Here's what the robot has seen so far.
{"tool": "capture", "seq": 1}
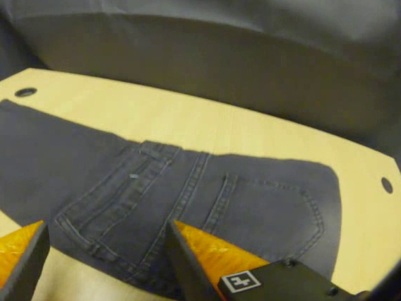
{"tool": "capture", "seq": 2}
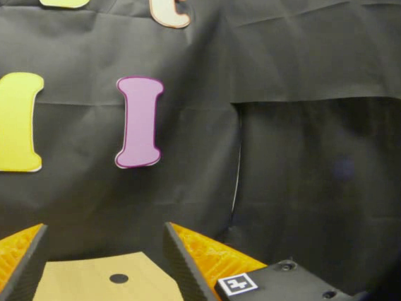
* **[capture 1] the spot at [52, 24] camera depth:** 0.373 m.
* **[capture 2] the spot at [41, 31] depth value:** 0.457 m.
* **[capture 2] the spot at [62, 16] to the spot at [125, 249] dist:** 0.967 m.
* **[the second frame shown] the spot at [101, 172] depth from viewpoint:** 0.618 m.
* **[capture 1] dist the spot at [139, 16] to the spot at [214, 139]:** 0.297 m.
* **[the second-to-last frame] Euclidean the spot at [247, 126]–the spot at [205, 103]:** 0.107 m.
